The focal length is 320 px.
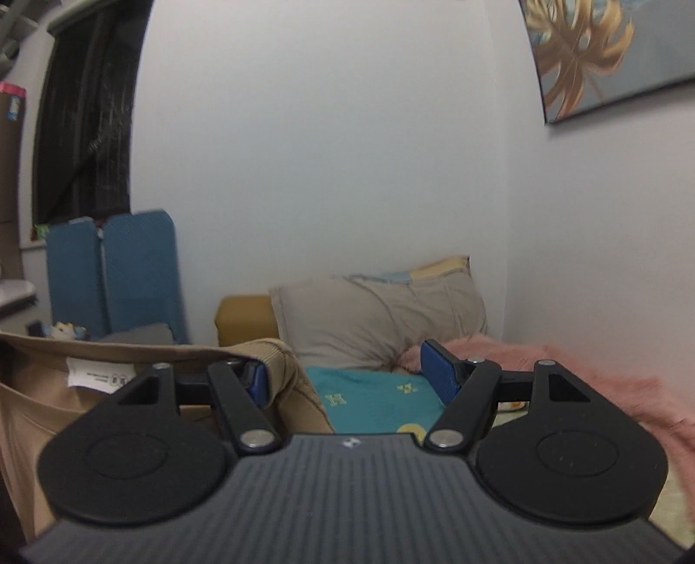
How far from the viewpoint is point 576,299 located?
777 millimetres

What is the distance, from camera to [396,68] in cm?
105.3

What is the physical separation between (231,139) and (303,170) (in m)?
0.31

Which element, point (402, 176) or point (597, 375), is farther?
point (402, 176)

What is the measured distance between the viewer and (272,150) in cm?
108.7

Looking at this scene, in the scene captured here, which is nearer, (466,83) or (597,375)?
(597,375)

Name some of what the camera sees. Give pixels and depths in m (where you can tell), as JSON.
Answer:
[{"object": "painting", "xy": [608, 52]}, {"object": "pillow", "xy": [378, 317], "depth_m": 0.963}, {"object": "white label", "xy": [100, 375]}, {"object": "pink blanket", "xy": [607, 383], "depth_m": 0.464}, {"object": "bed", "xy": [375, 395], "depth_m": 0.787}]

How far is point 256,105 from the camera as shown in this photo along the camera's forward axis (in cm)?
105.6

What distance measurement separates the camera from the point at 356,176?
3.653ft

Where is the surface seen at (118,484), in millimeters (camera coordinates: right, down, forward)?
(-40, 36, 34)

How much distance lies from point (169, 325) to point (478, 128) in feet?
4.72

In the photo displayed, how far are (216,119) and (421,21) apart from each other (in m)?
0.92

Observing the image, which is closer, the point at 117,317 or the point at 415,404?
the point at 415,404

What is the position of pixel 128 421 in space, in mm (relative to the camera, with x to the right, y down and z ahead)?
(-49, 33, 52)

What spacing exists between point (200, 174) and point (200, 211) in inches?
5.52

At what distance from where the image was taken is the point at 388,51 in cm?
103.9

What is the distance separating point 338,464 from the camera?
0.05m

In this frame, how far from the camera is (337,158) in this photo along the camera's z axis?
110.1 centimetres
